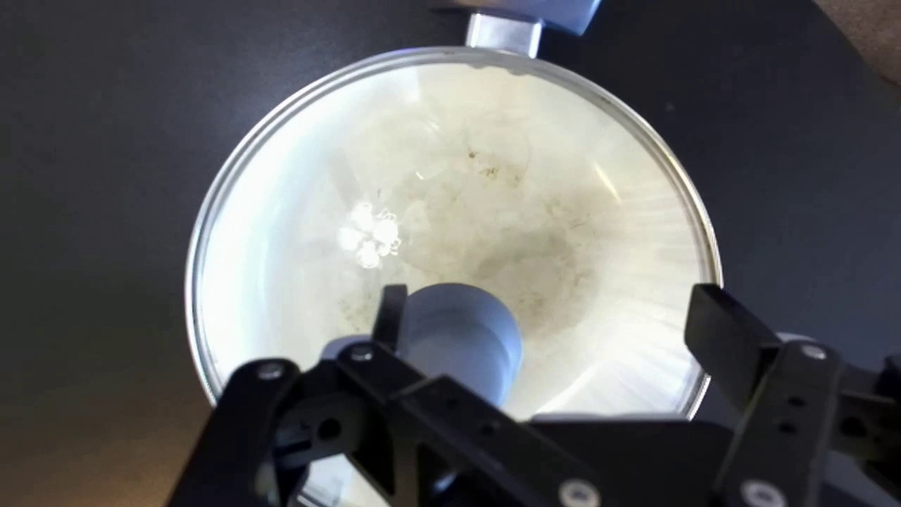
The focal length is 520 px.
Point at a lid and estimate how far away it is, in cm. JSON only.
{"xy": [452, 166], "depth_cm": 31.3}
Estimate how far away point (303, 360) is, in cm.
33.5
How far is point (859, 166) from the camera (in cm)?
31.0
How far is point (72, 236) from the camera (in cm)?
33.5
